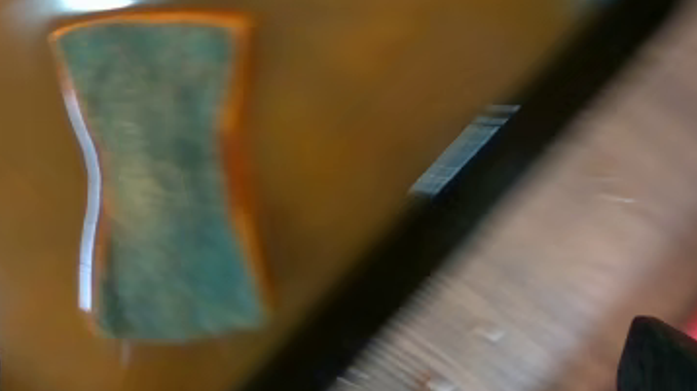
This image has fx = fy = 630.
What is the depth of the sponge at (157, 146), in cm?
22.0
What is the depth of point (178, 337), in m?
0.223
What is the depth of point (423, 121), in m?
0.229
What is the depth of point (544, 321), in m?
0.247
